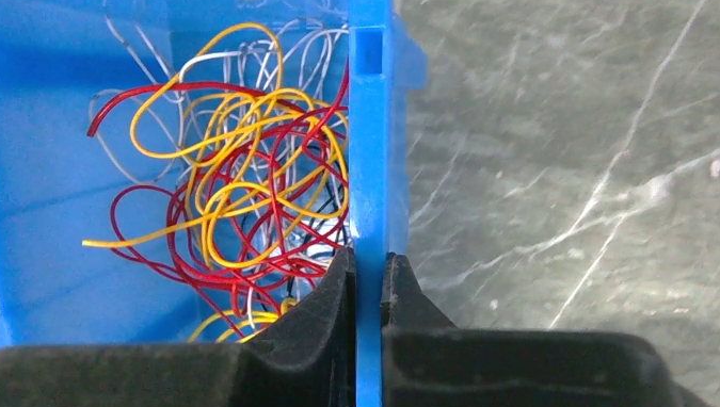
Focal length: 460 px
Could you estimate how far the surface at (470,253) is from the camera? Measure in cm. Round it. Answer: 26 cm.
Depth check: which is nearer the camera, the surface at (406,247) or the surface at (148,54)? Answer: The surface at (148,54).
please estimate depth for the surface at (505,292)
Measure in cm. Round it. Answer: 26 cm.
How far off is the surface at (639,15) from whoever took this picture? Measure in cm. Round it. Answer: 23 cm.
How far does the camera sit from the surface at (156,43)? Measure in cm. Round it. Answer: 23 cm.
